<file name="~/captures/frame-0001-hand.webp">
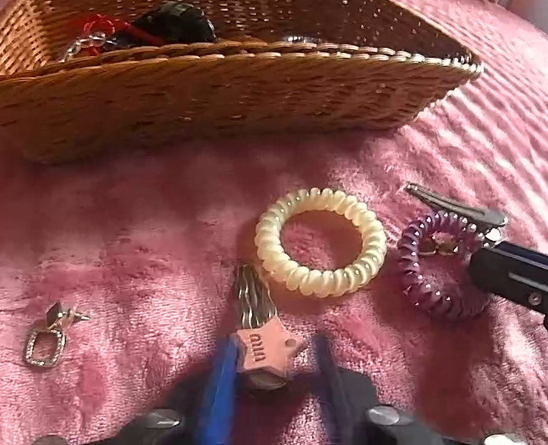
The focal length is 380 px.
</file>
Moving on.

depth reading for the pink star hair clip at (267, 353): 4.5 inches
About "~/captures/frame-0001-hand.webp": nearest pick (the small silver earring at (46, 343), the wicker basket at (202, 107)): the small silver earring
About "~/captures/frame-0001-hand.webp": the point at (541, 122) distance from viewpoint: 12.6 inches
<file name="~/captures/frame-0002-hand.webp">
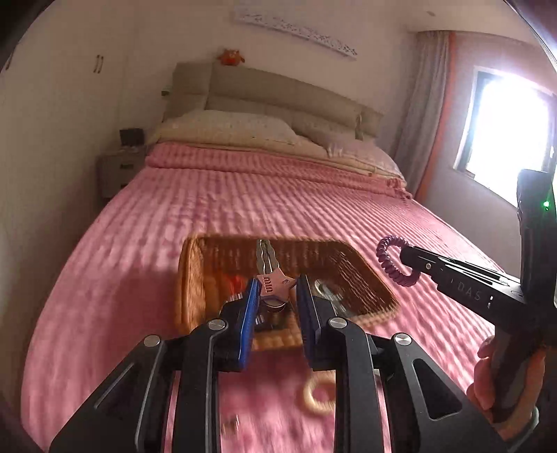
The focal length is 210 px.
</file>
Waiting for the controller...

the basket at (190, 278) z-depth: 9.3 inches
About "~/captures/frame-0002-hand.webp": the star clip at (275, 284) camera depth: 5.6 inches
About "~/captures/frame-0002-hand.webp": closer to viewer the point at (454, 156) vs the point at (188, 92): the point at (188, 92)
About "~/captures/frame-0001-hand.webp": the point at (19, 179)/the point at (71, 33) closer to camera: the point at (19, 179)
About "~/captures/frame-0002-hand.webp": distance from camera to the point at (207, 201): 21.5 inches
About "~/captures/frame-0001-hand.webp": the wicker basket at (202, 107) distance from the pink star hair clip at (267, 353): 4.2 inches
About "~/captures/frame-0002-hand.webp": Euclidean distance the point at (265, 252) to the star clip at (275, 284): 1.1 inches
